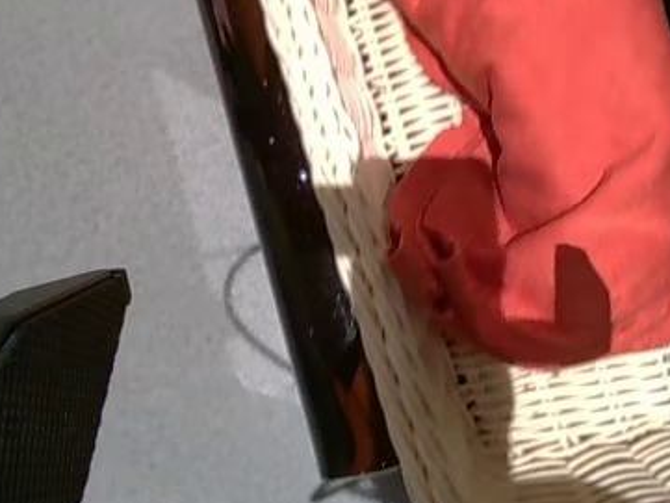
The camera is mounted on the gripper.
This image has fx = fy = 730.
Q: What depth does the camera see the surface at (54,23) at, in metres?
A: It's 0.647 m away.
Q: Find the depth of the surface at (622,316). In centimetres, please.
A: 22.8 cm, roughly.
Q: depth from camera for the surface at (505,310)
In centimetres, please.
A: The camera is 22.7 cm from the surface at (505,310).
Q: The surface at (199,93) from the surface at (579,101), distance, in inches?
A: Just about 18.2 in.
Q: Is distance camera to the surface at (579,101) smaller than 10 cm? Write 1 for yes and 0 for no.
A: 0
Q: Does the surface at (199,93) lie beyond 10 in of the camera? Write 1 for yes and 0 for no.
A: 1
